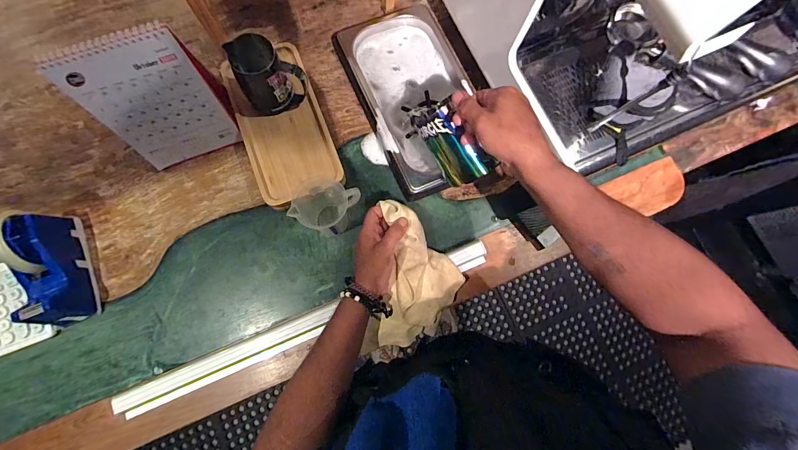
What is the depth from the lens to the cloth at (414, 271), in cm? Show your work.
Edge pixels: (389, 199), (371, 352)
True size parallel to the image plane ≈ 24.2 cm
Size in the image = sqrt((389 - 371)^2 + (352 - 199)^2) = 154 px
Focal length ≈ 340 px
Distance from the camera = focal length * true size / size in the image = 340 * 24.2 / 154 = 53.4 cm
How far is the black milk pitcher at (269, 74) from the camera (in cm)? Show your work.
Edge pixels: (248, 32), (287, 111)
True size parallel to the image plane ≈ 13.7 cm
Size in the image = sqrt((287 - 248)^2 + (111 - 32)^2) = 88 px
Distance from the camera = focal length * true size / size in the image = 340 * 13.7 / 88 = 52.9 cm
